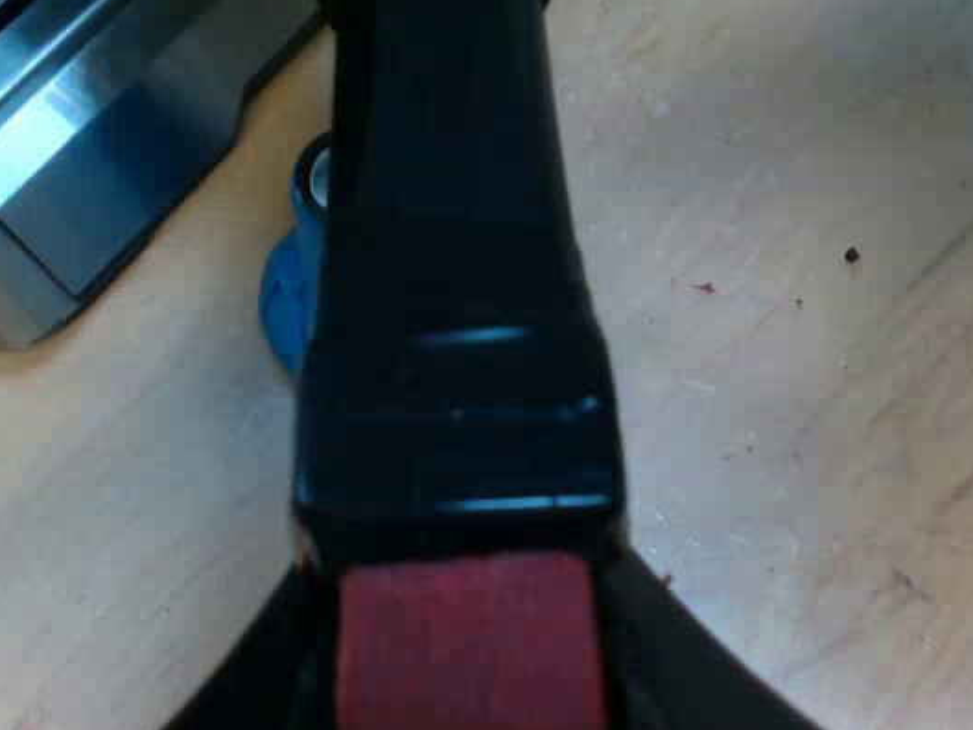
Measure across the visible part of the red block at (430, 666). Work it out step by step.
Real size: about 2.0 cm
Endpoints: (336, 666), (603, 666)
Size in pixels = 603 - 336 = 267 px
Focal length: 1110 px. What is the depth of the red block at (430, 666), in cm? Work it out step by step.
Depth = focal length * real size / size in pixels = 1110 * 2.0 / 267 = 8.3 cm
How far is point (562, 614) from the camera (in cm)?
8.6
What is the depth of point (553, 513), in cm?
8.6
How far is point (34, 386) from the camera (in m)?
0.272
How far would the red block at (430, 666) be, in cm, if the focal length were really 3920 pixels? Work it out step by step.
Depth = focal length * real size / size in pixels = 3920 * 2.0 / 267 = 29.4 cm
